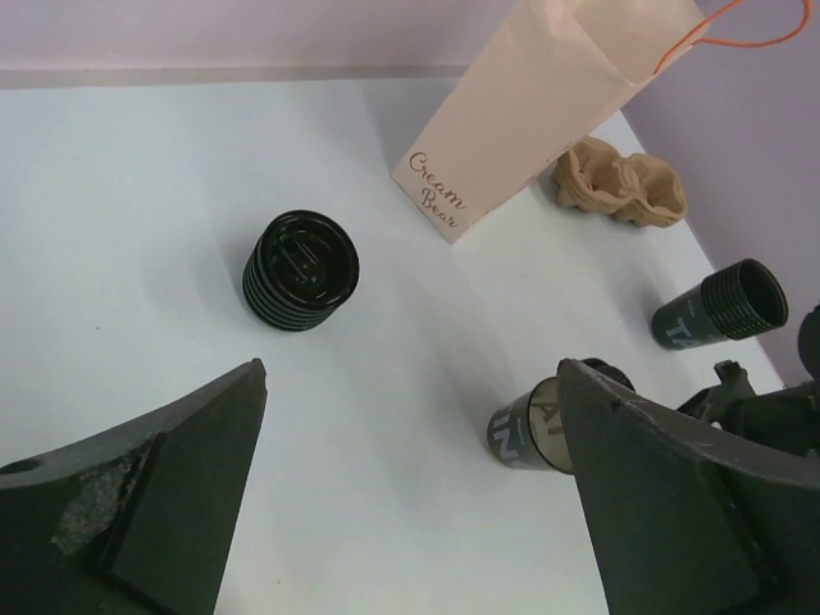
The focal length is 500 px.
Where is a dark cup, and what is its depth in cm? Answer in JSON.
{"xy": [738, 304], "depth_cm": 57.9}
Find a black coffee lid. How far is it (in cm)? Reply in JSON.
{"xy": [300, 276], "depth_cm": 42.9}
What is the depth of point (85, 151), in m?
0.451
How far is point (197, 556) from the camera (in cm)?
10.2
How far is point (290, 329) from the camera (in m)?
0.460
